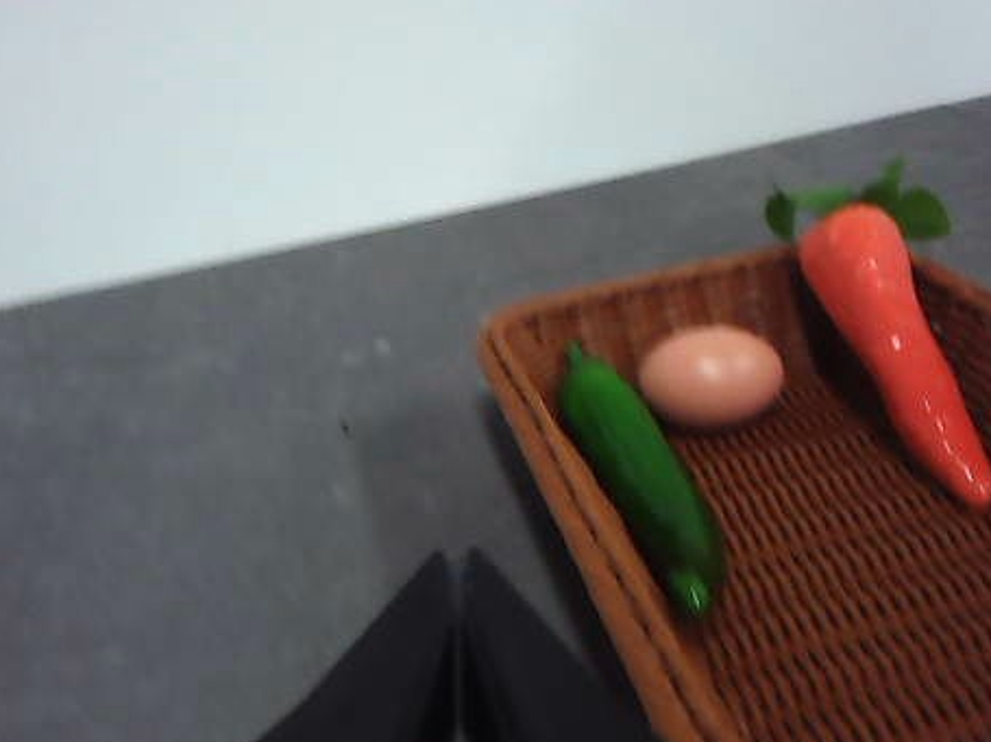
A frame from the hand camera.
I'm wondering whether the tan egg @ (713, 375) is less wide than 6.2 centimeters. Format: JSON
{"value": true}
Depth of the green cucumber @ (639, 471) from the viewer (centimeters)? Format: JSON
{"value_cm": 36.0}
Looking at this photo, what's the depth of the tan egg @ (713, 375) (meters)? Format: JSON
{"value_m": 0.402}
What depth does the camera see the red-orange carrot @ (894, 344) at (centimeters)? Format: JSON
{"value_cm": 38.9}
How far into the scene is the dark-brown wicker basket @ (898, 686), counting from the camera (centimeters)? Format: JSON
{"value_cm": 29.4}
